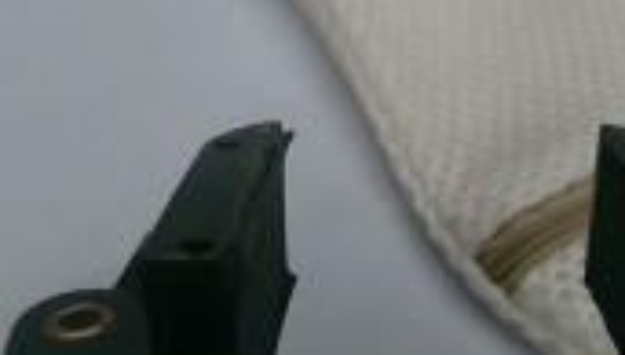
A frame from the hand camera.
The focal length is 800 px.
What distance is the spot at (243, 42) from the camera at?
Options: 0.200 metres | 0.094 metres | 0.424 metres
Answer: 0.200 metres
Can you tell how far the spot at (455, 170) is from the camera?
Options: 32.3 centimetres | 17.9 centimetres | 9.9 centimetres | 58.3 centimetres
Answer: 17.9 centimetres
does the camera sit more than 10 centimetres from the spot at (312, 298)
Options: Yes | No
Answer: Yes
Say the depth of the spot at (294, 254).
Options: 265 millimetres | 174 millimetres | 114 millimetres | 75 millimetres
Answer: 174 millimetres
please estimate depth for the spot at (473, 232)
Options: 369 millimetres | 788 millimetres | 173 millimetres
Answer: 173 millimetres
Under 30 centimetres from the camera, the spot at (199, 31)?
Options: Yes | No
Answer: Yes
